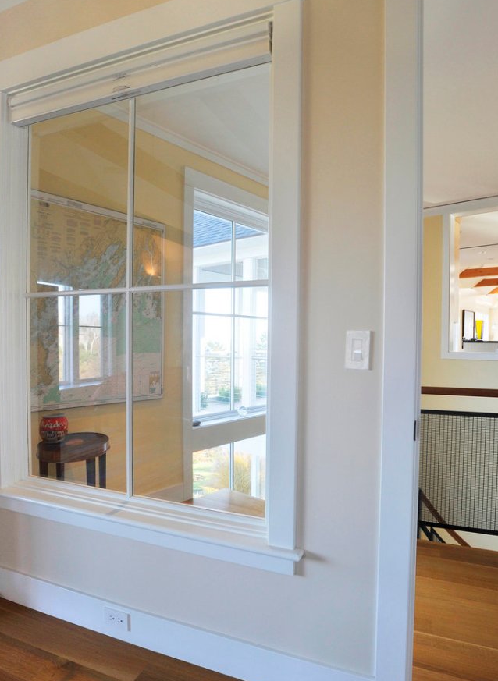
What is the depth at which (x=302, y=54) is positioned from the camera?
60.0 inches

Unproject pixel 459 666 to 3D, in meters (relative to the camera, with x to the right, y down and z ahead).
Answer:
(0.78, 1.21, 1.69)

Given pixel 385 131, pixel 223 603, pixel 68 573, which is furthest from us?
pixel 68 573

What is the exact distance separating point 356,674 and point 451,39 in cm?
266

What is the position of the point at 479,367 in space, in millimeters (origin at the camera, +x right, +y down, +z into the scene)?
(2315, 267, 4635)

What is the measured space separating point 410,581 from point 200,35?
6.37 feet

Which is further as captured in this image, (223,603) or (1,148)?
(1,148)

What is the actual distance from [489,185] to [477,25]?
2357mm

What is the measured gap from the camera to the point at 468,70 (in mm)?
2460

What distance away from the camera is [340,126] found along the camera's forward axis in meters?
1.49

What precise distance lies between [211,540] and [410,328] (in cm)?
100

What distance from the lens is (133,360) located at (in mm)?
1925

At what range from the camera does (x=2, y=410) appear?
7.08 ft

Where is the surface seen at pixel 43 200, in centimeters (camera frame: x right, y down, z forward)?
(-94, -64, 218)

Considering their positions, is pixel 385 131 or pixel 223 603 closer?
pixel 385 131

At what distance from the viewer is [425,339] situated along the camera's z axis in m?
5.01

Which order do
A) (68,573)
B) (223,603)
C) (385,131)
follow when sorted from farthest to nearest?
(68,573) > (223,603) > (385,131)

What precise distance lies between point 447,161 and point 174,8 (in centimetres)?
268

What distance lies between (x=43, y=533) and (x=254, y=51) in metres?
2.10

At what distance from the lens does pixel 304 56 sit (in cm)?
153

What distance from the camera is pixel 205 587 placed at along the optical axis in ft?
5.55

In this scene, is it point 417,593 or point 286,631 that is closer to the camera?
point 286,631

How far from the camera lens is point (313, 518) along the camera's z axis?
1526 millimetres
